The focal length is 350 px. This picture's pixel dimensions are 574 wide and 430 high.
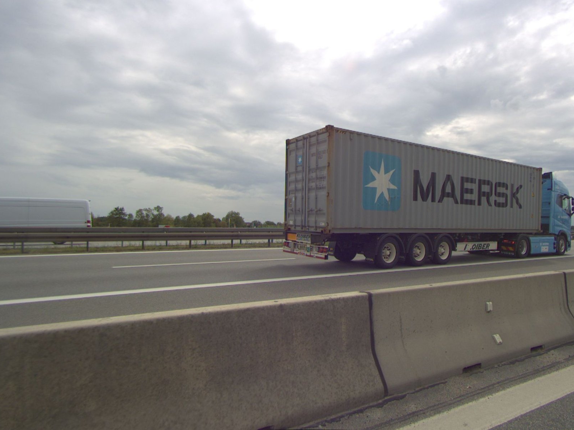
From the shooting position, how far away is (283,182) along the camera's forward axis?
902 centimetres

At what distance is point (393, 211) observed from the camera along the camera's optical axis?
433 inches

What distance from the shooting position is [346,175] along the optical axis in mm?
10070

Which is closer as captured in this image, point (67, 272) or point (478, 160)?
point (67, 272)

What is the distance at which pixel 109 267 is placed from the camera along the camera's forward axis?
9.80 m

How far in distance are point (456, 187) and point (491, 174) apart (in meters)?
2.37

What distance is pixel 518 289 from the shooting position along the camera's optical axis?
4.19 metres

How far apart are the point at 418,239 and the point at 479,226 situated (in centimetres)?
369

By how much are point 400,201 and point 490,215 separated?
530 centimetres

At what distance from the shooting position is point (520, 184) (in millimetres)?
14935

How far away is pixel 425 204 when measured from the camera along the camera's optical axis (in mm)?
11790

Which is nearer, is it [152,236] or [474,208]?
[474,208]

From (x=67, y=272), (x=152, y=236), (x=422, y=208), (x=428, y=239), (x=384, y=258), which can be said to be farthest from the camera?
(x=152, y=236)

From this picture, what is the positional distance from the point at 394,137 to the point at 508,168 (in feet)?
23.1

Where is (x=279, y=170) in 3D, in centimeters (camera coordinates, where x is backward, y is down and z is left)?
(-902, -110, 18)

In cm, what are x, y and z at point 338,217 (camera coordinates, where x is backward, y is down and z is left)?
(-992, 6, -147)

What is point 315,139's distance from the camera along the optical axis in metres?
9.54

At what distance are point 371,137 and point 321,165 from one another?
2.04 meters

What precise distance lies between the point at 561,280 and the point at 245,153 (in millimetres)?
8491

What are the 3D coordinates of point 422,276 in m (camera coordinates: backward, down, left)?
(-8.97, 1.55, -3.52)

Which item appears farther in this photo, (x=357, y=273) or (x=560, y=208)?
(x=560, y=208)

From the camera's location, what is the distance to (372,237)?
10.9 m

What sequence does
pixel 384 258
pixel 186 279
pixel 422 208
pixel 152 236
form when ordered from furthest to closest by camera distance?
pixel 152 236 → pixel 422 208 → pixel 384 258 → pixel 186 279
